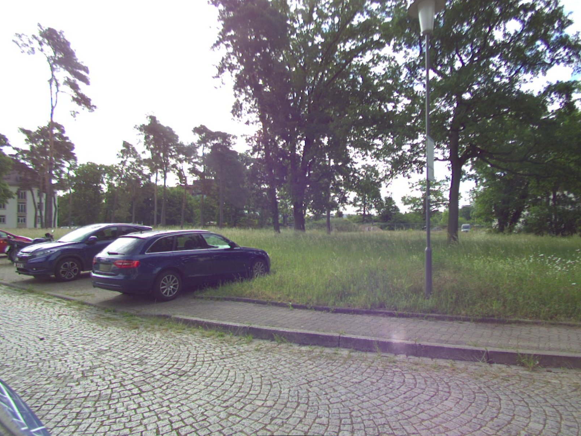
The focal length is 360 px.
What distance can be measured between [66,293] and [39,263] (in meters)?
1.99

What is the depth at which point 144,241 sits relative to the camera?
7362mm

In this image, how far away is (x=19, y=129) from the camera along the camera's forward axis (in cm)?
7508

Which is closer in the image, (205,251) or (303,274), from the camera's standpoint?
(303,274)

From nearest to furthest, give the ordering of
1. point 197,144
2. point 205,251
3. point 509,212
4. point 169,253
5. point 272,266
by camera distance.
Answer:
1. point 169,253
2. point 205,251
3. point 272,266
4. point 509,212
5. point 197,144

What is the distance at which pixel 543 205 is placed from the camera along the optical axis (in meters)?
42.1

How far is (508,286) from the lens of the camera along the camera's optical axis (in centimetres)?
640

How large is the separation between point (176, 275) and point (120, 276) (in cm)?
111

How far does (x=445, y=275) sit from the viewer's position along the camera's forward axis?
7.01m

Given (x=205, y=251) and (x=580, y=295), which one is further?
(x=205, y=251)

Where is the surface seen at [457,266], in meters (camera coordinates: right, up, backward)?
(3.54, -1.01, -7.64)

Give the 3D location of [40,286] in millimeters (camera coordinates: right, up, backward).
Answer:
(-6543, -1751, -9591)

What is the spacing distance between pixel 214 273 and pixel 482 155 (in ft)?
61.1

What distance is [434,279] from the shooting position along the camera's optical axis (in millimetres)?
6344

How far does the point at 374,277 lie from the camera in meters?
7.45

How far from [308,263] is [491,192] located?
4210cm

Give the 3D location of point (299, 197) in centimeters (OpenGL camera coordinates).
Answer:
(89, 194, -3466)

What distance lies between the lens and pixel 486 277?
6715 mm

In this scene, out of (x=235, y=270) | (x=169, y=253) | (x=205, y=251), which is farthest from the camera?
(x=235, y=270)

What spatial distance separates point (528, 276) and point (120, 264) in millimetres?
7757

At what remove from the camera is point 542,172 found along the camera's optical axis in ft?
76.9

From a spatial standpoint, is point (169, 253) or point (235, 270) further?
point (235, 270)

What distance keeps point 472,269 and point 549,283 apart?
1.29 m
